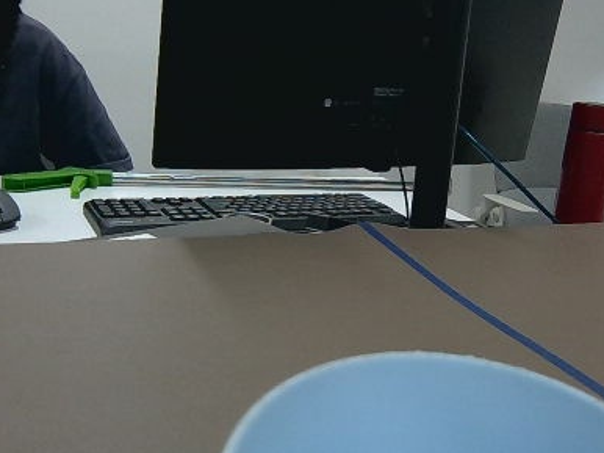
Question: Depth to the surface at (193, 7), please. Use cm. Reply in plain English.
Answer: The surface at (193, 7) sits 64.9 cm from the camera.

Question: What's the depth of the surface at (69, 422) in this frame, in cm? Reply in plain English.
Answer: In camera coordinates, the surface at (69, 422) has a depth of 32.3 cm.

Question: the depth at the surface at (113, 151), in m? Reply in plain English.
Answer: The surface at (113, 151) has a depth from the camera of 1.265 m.

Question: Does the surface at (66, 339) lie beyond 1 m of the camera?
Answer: No

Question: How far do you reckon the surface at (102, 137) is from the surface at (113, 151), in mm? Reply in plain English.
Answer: Measured point to point, the surface at (102, 137) and the surface at (113, 151) are 32 mm apart.

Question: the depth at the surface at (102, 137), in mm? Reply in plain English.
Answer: In camera coordinates, the surface at (102, 137) has a depth of 1244 mm.

